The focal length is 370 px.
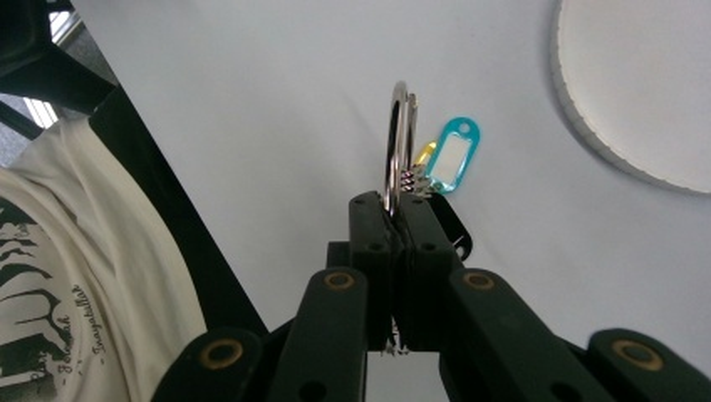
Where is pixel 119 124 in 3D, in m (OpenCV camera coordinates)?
(-0.245, -0.081, 0.379)

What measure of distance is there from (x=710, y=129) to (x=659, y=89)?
0.029 meters

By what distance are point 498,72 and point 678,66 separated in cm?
8.3

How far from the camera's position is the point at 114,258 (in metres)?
0.327

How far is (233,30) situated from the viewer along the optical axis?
25.8 centimetres

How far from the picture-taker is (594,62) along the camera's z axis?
0.615 feet

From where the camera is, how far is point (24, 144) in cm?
123.8

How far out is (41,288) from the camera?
0.315m

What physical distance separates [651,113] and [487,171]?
8.3 centimetres

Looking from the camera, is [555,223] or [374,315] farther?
[555,223]

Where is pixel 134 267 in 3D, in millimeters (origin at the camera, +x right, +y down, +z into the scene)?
(-202, 60, 333)

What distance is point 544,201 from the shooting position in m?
0.208

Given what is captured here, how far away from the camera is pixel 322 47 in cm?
24.1

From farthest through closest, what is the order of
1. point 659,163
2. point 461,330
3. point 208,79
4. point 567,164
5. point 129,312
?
point 129,312, point 208,79, point 567,164, point 659,163, point 461,330

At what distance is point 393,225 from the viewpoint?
0.110m

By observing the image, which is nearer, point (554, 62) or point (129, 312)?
point (554, 62)

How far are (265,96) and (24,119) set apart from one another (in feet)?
4.580

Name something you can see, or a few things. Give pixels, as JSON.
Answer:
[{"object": "key ring", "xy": [399, 141]}]
